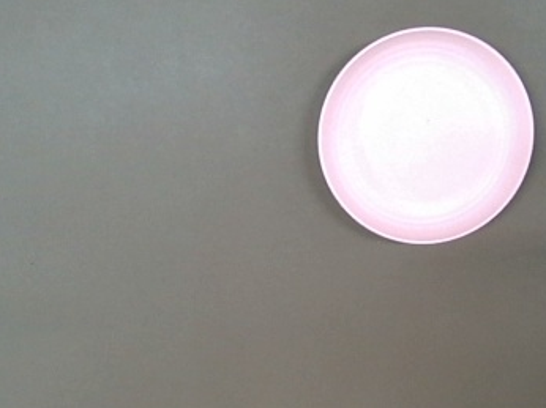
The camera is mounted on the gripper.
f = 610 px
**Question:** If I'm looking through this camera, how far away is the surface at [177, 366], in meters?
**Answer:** around 0.666m

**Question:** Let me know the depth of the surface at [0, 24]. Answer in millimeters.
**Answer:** around 626mm

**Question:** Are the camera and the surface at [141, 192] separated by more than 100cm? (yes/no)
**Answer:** no

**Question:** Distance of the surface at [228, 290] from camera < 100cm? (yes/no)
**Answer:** yes

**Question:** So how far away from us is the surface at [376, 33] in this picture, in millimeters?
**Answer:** around 575mm

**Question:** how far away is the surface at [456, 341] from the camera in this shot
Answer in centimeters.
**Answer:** around 61.6cm

